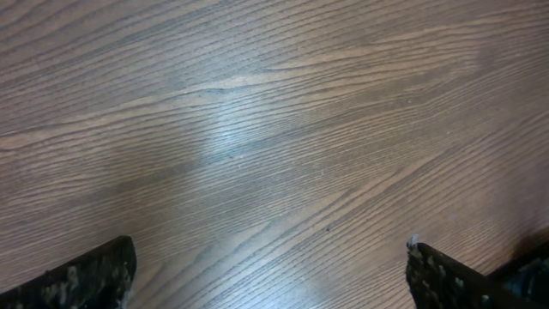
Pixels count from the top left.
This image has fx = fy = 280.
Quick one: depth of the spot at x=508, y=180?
41.5 centimetres

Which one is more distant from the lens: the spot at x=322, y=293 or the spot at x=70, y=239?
the spot at x=322, y=293

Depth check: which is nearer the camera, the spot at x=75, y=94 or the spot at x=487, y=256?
the spot at x=75, y=94

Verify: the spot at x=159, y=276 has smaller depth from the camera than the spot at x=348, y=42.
yes

